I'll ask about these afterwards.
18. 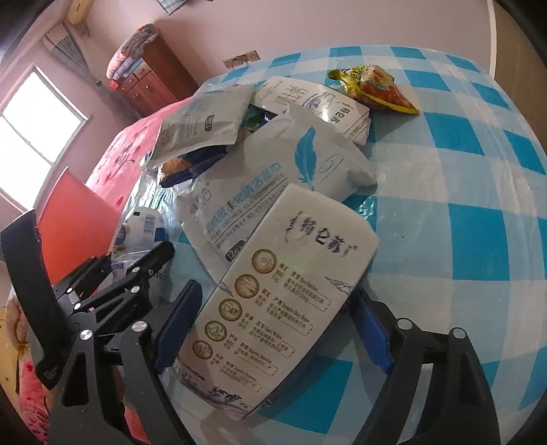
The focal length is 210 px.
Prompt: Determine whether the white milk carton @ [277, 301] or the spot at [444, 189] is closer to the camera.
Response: the white milk carton @ [277, 301]

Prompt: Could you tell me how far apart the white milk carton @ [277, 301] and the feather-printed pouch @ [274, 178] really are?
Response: 82 millimeters

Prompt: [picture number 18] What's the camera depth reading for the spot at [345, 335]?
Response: 110 millimeters

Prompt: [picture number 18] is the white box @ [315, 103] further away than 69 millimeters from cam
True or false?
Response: true

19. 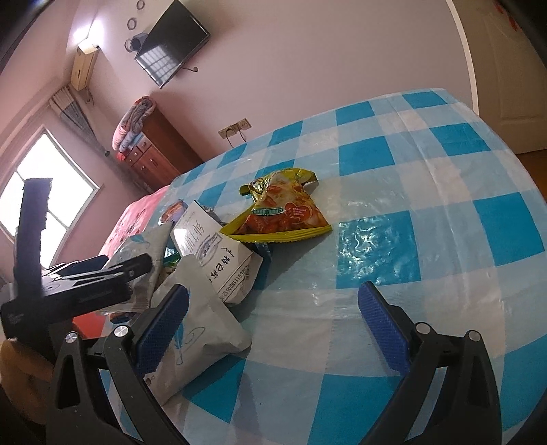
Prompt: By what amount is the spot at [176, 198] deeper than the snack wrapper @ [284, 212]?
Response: 230 millimeters

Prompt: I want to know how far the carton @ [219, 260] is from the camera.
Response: 167 millimeters

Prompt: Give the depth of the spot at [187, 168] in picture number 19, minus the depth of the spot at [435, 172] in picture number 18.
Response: 1843 millimeters

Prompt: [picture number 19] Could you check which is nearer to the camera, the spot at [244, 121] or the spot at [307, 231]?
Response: the spot at [307, 231]

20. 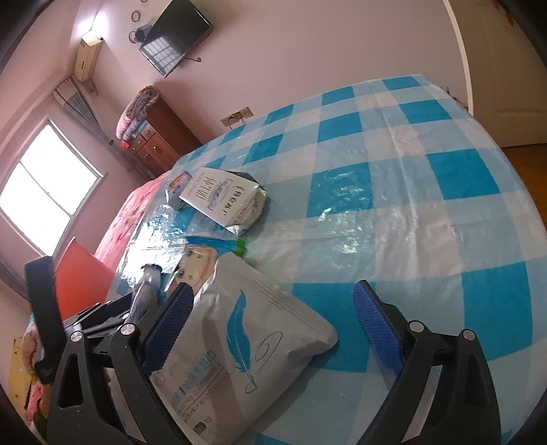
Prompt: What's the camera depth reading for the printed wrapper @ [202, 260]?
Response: 168 millimeters

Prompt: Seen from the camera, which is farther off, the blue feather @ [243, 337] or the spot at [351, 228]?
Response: the spot at [351, 228]

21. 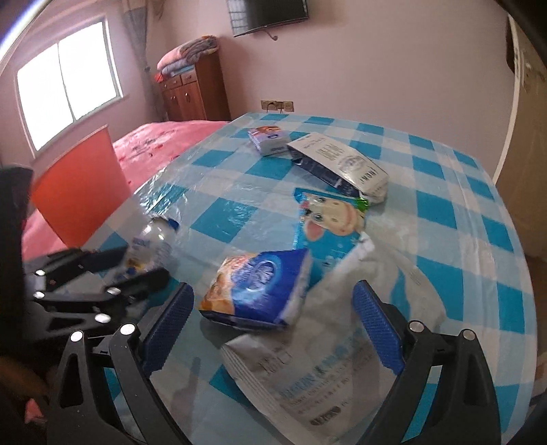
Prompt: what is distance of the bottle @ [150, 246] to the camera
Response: 147 millimeters

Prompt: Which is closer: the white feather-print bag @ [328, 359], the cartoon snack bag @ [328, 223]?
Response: the white feather-print bag

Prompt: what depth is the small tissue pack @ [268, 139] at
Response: 303 millimeters

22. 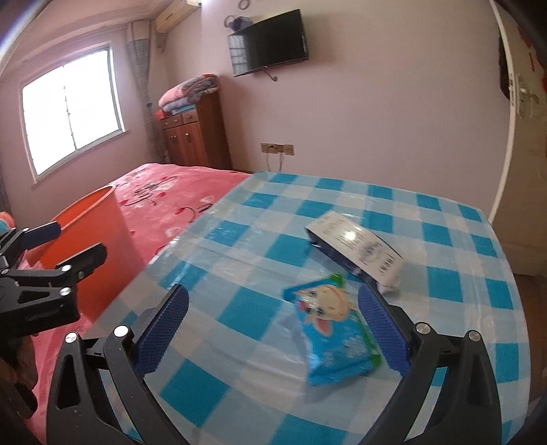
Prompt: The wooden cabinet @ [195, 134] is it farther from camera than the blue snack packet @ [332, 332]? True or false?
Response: true

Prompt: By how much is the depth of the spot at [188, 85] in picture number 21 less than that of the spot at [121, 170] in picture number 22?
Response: 470 millimeters

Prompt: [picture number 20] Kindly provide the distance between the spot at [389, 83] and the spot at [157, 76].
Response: 2082 millimeters

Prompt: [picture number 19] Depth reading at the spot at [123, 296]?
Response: 124 millimeters

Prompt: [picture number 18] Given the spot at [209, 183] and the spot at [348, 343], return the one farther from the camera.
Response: the spot at [209, 183]

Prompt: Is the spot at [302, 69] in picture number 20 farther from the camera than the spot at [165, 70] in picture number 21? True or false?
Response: false

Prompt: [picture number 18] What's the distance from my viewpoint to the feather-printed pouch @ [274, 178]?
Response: 139 millimeters

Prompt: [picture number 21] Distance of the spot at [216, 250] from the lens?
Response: 194 millimeters

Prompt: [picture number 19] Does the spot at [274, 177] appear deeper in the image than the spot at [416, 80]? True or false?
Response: false

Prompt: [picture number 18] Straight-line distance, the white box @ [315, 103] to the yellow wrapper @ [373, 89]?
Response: 59 millimeters

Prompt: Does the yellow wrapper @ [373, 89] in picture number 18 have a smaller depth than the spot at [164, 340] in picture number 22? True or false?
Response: false

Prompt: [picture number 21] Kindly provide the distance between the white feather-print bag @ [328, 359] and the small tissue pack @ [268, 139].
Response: 295 millimeters

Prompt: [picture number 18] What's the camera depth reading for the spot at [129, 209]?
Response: 258 millimeters

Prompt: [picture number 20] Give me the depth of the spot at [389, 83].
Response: 250 millimeters

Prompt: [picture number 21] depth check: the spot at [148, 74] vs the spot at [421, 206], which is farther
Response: the spot at [148, 74]

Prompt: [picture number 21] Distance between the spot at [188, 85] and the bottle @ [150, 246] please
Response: 2211 millimeters

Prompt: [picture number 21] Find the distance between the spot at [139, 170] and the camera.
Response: 649 millimeters

